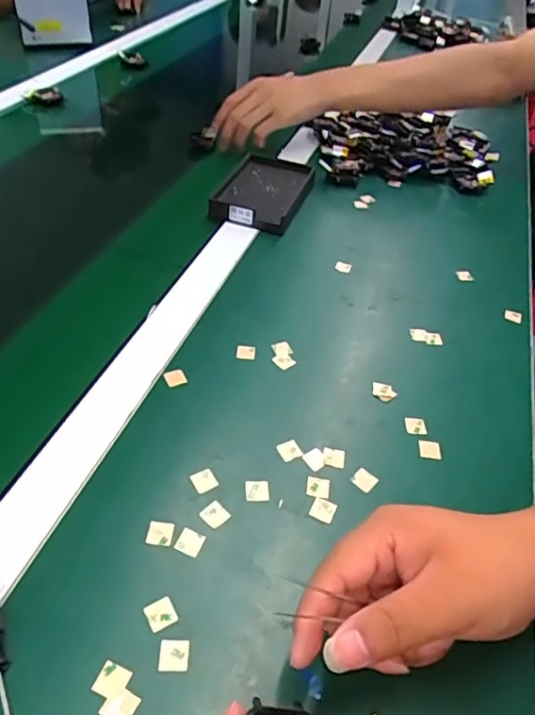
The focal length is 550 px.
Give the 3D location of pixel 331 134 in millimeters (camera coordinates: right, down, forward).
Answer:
(90, -315, 779)

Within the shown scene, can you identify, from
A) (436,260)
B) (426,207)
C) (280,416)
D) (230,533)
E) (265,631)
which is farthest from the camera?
(426,207)

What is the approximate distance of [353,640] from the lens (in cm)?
25.2

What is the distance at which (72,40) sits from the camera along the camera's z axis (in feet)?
3.359

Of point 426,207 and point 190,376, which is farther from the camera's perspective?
point 426,207

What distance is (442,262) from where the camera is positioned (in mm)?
604

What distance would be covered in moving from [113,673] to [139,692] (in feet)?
0.057

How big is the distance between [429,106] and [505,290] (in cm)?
35.7

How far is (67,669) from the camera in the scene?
29.1 cm

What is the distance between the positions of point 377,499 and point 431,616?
0.441ft

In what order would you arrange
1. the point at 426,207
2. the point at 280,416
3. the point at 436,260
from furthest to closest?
the point at 426,207, the point at 436,260, the point at 280,416

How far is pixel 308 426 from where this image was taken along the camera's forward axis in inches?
16.65

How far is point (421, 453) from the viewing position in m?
0.418

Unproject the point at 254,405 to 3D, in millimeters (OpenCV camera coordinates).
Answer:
(-10, 38, 435)

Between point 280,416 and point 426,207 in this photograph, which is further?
point 426,207

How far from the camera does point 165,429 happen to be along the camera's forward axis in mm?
410

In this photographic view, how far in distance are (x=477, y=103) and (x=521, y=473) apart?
23.76 inches

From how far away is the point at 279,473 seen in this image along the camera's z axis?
391 mm

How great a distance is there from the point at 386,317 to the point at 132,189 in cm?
128.8

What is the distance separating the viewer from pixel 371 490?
0.388 m

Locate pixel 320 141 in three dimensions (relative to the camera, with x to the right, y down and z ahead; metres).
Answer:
(0.077, -0.313, 0.798)

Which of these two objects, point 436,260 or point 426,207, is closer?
point 436,260
